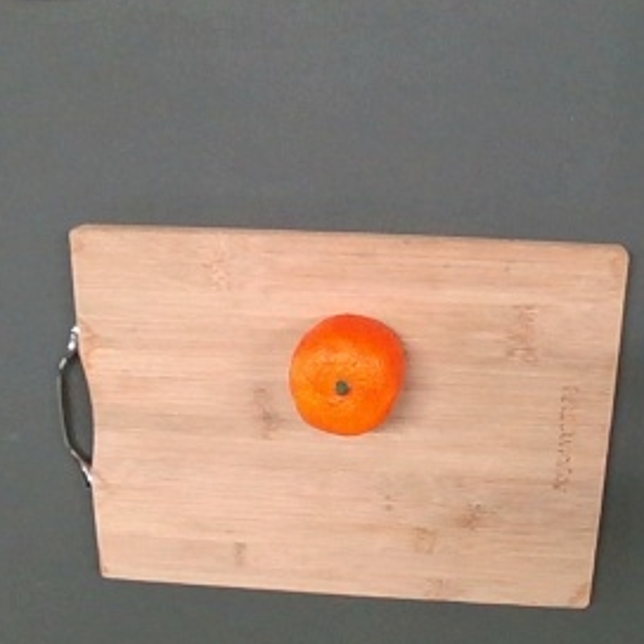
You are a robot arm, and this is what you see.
Comparing the small orange @ (351, 361) with the wooden cutting board @ (467, 503), is it an error to call the small orange @ (351, 361) the smaller one? no
If a lid made to fit the small orange @ (351, 361) were put over the wooden cutting board @ (467, 503), would it be too small? yes
Would the wooden cutting board @ (467, 503) have to move leftward in the picture to reach its centre? yes
